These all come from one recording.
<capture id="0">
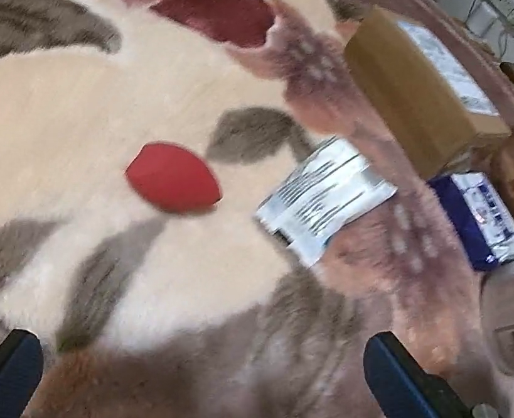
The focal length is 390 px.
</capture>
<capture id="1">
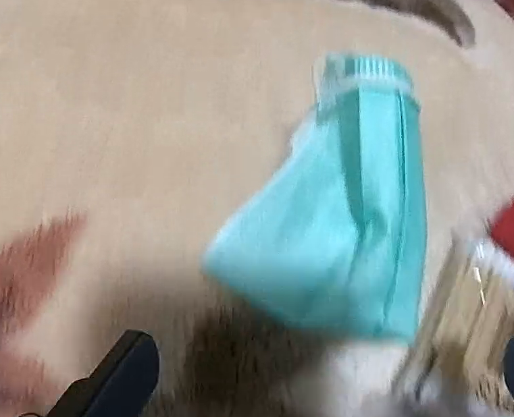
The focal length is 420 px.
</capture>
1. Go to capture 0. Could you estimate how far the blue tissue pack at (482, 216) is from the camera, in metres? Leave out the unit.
0.314
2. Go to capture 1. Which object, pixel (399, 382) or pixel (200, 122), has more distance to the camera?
pixel (200, 122)
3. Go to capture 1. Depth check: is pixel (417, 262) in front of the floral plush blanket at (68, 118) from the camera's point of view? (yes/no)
Yes
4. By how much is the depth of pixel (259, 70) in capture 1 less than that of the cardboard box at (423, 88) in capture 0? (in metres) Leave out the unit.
0.119
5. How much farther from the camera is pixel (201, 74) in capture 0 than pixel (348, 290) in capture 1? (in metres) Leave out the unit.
0.178
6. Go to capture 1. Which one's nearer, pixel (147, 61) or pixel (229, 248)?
pixel (229, 248)
